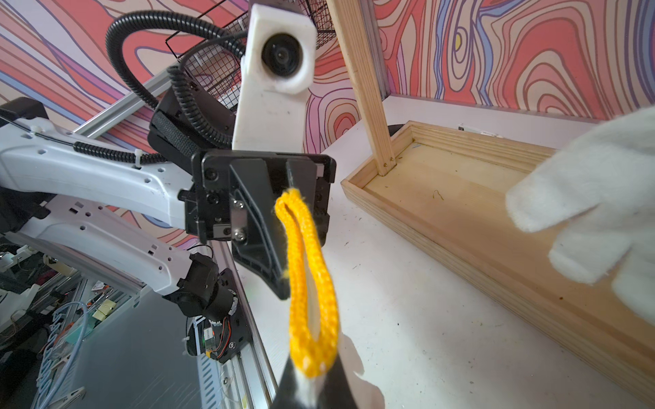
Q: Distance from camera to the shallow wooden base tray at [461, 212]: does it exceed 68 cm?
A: no
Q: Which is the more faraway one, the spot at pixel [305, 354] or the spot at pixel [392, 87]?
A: Ranking the spot at pixel [305, 354] and the spot at pixel [392, 87] by depth, the farther comes out as the spot at pixel [392, 87].
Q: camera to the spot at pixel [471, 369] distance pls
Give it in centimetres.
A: From the viewpoint of this photo, the spot at pixel [471, 369] is 28.5 cm away.
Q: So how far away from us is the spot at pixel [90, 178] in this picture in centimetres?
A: The z-distance from the camera to the spot at pixel [90, 178] is 24.3 cm.
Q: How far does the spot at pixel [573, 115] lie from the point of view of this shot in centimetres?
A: The depth of the spot at pixel [573, 115] is 47.1 cm.
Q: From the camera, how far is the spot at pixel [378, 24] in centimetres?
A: The image puts the spot at pixel [378, 24] at a depth of 71.3 cm.
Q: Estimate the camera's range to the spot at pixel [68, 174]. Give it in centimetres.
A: The spot at pixel [68, 174] sits 23.9 cm from the camera.
